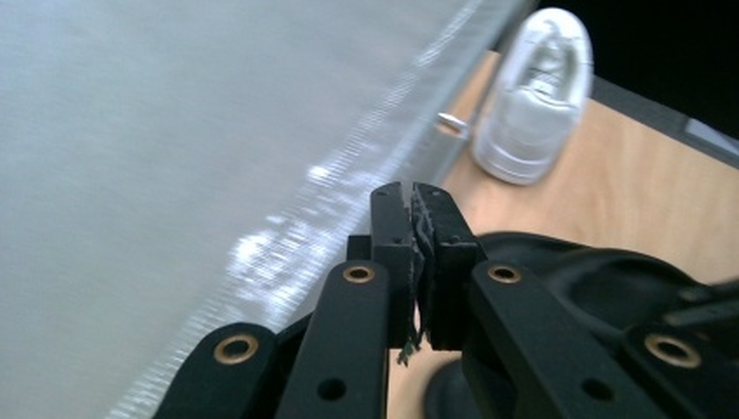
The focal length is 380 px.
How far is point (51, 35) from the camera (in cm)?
18.4
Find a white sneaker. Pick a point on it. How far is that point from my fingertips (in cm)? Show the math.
Where the fingertips would meet: at (403, 216), depth ~ 11.2 cm
White sneaker: at (548, 109), depth ~ 32.6 cm
Forward = object depth - fingertip depth = 32.6 - 11.2 = 21.4 cm
Right of the fingertips ~ 14.5 cm
Down from the fingertips ~ -8.9 cm
Total distance = sqrt(forward**2 + right**2 + down**2) = sqrt(21.4**2 + 14.5**2 + (-8.9)**2) = 27.3 cm
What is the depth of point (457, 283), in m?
0.081
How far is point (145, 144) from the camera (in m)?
0.161
